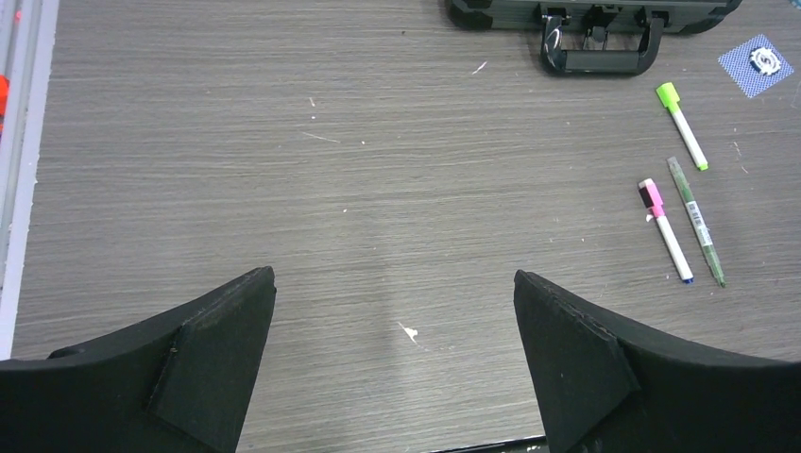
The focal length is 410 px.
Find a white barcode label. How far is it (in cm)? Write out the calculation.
Pixel: (693, 211)
Edge pixels: (690, 202), (707, 245)
Size in pixels = √((707 - 690)² + (245 - 202)²) = 46 px
Actual size ≈ 4.8 cm
Depth = focal length · actual size / size in pixels = 410 · 4.8 / 46 = 42.8 cm
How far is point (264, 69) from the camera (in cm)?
41.2
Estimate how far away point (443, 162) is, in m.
0.411
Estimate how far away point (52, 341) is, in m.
0.326
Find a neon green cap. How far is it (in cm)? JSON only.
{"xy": [666, 92], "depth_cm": 45.9}
